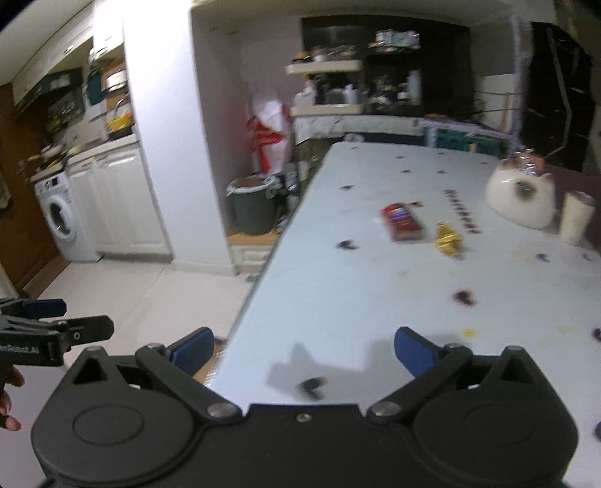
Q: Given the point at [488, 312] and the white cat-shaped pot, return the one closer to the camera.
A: point at [488, 312]
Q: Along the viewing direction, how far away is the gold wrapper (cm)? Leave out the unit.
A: 39.5
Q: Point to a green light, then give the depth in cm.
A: no green light visible
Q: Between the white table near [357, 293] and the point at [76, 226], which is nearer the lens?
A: white table near [357, 293]
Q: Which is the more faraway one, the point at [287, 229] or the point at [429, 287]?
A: point at [287, 229]
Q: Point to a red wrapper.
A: [402, 222]
